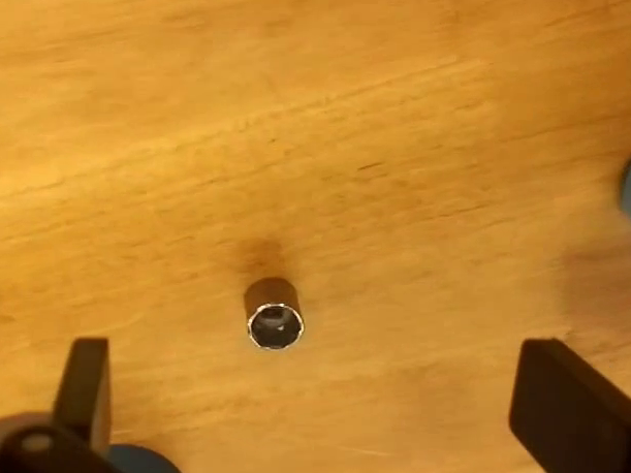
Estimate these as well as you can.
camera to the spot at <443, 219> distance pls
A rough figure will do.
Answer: 39 centimetres
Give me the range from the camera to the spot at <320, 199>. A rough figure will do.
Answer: 37 centimetres
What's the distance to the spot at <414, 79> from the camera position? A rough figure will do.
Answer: 36 centimetres
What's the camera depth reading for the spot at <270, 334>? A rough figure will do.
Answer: 37 centimetres
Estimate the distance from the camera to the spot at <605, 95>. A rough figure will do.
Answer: 37 centimetres
